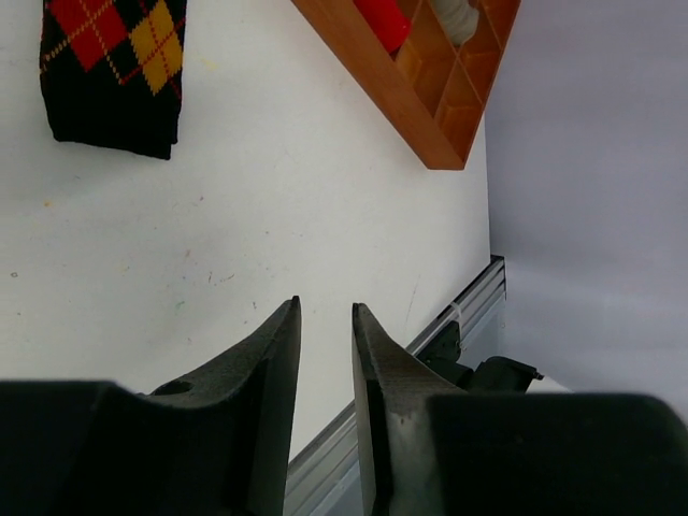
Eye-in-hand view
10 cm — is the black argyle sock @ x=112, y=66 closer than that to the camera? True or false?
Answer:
False.
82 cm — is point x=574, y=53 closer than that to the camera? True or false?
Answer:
True.
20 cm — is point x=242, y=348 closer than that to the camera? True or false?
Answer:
True.
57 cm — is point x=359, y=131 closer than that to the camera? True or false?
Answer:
True.
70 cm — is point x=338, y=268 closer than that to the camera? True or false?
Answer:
True.
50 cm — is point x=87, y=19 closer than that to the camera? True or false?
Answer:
True.
